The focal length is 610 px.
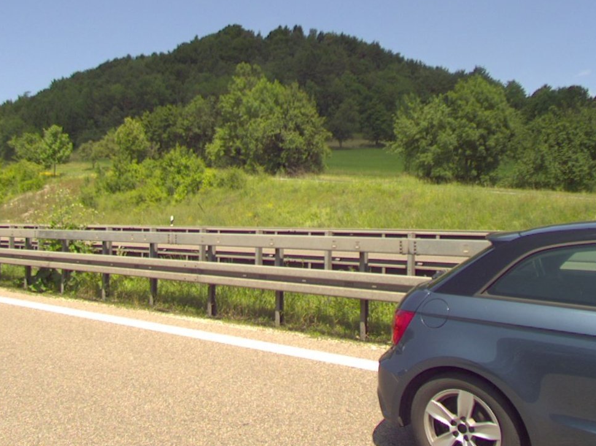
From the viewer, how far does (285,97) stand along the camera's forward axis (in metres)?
62.5

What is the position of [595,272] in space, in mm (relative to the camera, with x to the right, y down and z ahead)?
(1569, 251, 3472)

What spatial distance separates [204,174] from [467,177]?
24.7m

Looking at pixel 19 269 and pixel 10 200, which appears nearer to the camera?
pixel 19 269

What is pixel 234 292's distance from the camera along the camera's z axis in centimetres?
918

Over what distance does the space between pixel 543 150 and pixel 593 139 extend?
4705mm

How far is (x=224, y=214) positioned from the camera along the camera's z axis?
1580 inches

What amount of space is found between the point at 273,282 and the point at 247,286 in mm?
460

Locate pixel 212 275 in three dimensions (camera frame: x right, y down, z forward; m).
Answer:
(-1.24, 0.73, 8.77)

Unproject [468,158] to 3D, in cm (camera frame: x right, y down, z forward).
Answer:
(1520, -567, 5735)

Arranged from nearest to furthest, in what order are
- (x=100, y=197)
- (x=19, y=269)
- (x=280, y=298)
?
(x=280, y=298) < (x=19, y=269) < (x=100, y=197)

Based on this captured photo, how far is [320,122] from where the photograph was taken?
63.9 metres

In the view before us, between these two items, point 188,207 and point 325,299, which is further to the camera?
point 188,207

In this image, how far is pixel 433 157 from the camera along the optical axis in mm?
57086

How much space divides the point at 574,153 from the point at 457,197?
94.9ft

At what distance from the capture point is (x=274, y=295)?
30.8 ft

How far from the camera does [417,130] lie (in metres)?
59.9

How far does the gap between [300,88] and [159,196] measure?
2414 cm

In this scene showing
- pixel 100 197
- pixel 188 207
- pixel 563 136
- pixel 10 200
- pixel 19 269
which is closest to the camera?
pixel 19 269

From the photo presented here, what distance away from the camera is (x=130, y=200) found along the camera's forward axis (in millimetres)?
48038

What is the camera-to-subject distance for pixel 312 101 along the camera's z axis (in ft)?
208

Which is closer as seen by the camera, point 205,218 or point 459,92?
point 205,218

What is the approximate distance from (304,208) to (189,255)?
26125 mm
